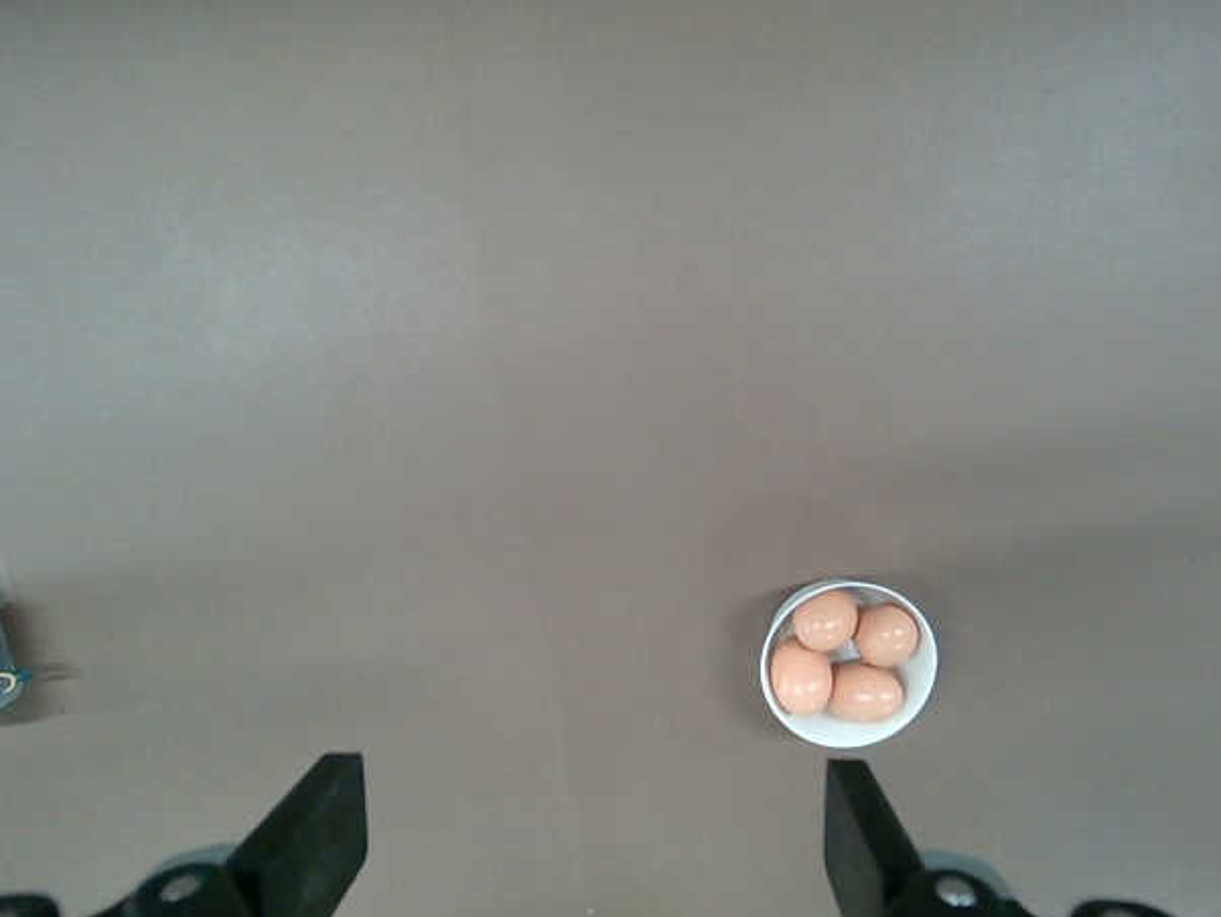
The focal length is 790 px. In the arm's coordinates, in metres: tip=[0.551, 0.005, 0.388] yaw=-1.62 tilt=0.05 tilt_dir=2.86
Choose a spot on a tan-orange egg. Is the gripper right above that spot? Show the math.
Tan-orange egg: pixel (867, 694)
Going straight down, the gripper lands at: (639, 483)
Offset right in the picture ≈ 0.145 m
Offset up in the picture ≈ -0.128 m
Picture right, in the arm's axes = (cos(yaw), sin(yaw)) = (cos(-1.62), sin(-1.62)) = (-0.049, -0.999)
Picture up, in the arm's axes = (-sin(yaw), cos(yaw)) = (0.999, -0.049)
Move = offset right * picture right + offset up * picture up = 0.145 * (-0.049, -0.999) + (-0.128) * (0.999, -0.049) = (-0.135, -0.139) m
Goal = tip + move = (0.551, 0.005) + (-0.135, -0.139) = (0.416, -0.134) m
Length of the move = sqrt((-0.135)^2 + (-0.139)^2) = 0.194 m
Lined up (within 0.02 m)? 0.194 >= 0.02, so no
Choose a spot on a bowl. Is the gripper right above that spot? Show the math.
Bowl: pixel (822, 729)
Going straight down, the gripper lands at: (639, 483)
Offset right in the picture ≈ 0.122 m
Offset up in the picture ≈ -0.163 m
Picture right, in the arm's axes = (cos(yaw), sin(yaw)) = (cos(-1.62), sin(-1.62)) = (-0.049, -0.999)
Picture up, in the arm's axes = (-sin(yaw), cos(yaw)) = (0.999, -0.049)
Move = offset right * picture right + offset up * picture up = 0.122 * (-0.049, -0.999) + (-0.163) * (0.999, -0.049) = (-0.169, -0.114) m
Goal = tip + move = (0.551, 0.005) + (-0.169, -0.114) = (0.382, -0.109) m
Length of the move = sqrt((-0.169)^2 + (-0.114)^2) = 0.204 m
Lined up (within 0.02 m)? 0.204 >= 0.02, so no
